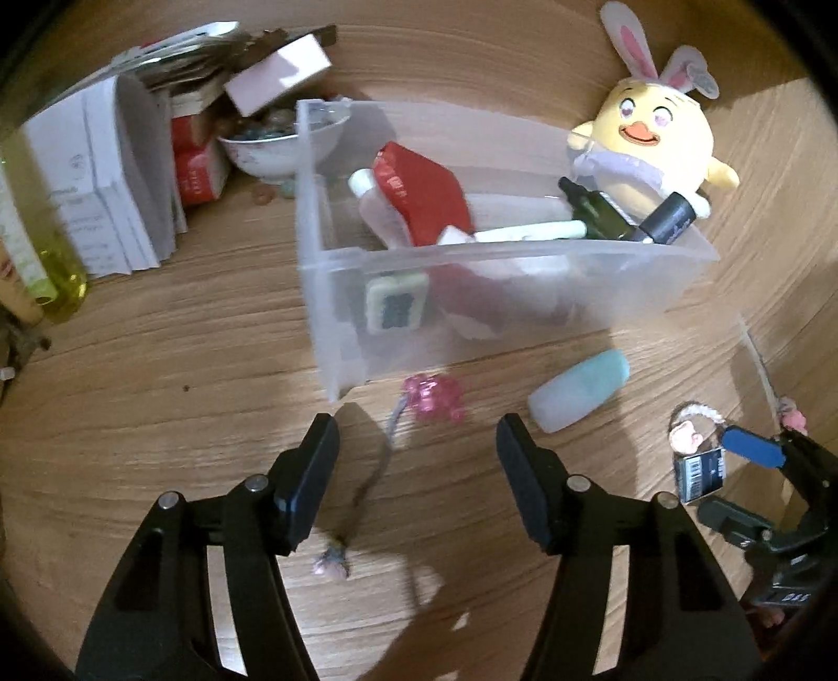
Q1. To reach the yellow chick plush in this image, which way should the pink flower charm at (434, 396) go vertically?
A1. up

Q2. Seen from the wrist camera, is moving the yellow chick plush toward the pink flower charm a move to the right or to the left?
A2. left

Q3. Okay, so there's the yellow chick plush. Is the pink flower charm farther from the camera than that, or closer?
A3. closer

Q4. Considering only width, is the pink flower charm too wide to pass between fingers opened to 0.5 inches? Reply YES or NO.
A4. YES

